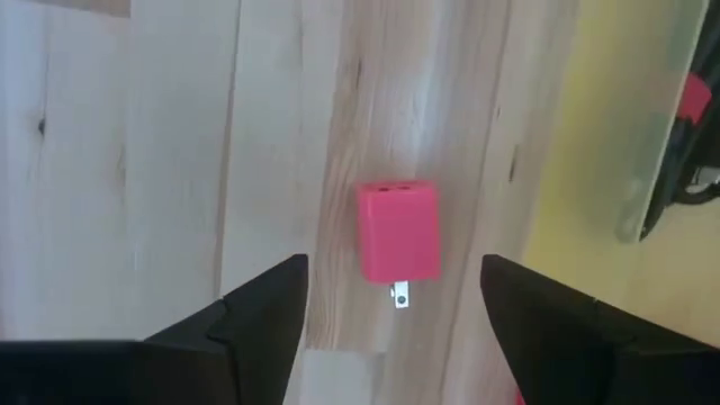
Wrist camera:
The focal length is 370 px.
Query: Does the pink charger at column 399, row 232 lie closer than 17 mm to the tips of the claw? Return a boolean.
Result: False
